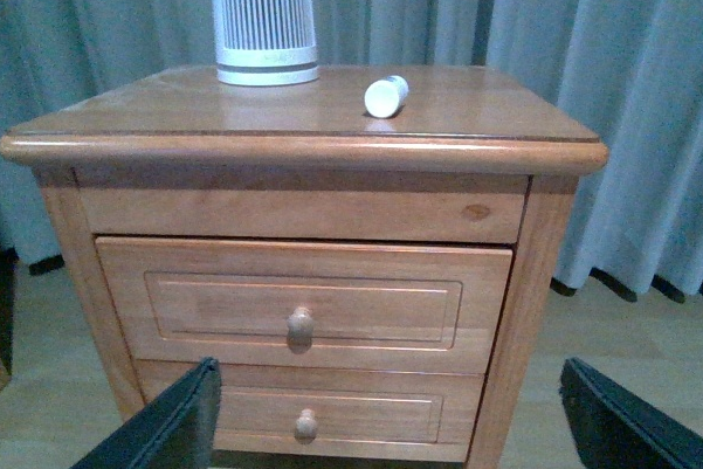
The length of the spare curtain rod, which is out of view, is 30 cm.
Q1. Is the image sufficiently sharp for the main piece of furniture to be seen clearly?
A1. Yes, the main piece of furniture appears clear and in focus.

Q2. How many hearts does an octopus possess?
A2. An octopus possesses three hearts.

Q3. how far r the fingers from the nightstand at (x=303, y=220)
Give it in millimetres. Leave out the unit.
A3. 310

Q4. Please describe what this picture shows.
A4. The picture shows a wooden cabinet with drawers standing before blue-grey curtains, with a white ribbed object and a small white cylindrical object on its top, and dark gripper fingers at the lower edges.

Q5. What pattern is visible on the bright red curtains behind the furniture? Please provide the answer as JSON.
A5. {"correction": "The curtains are not bright red; they are a plain blue-grey.", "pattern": null}

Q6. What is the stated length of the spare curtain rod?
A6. 30 cm

